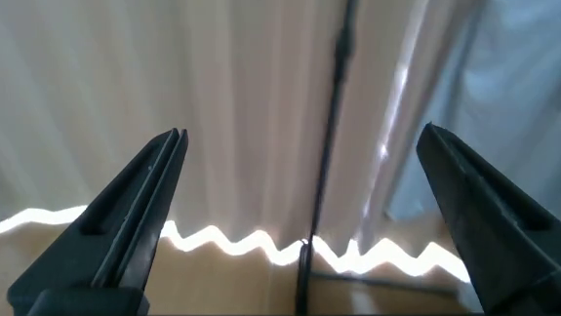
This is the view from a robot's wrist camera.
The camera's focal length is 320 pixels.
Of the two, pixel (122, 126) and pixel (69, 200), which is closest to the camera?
Pixel (122, 126).

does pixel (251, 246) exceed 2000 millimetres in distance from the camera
No.

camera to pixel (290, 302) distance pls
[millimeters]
About 1065 millimetres.

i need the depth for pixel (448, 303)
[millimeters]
About 1051 millimetres.

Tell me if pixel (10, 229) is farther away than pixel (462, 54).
Yes.

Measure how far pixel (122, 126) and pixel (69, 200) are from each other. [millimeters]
About 487 millimetres.

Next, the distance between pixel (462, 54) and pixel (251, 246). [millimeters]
About 920 millimetres.

